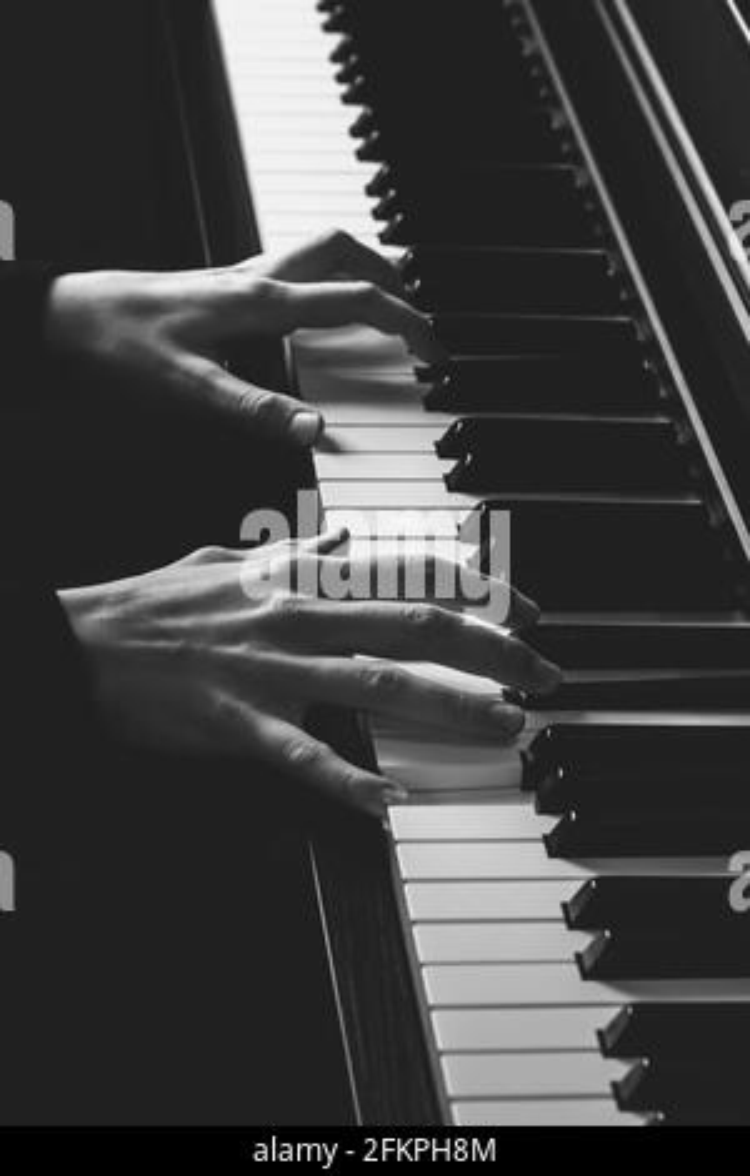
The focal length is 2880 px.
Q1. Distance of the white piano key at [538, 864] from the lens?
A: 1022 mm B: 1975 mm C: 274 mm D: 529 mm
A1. A: 1022 mm

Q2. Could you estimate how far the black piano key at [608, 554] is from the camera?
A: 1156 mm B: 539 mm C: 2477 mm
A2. A: 1156 mm

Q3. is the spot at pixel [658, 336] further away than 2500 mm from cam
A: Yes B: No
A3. B: No

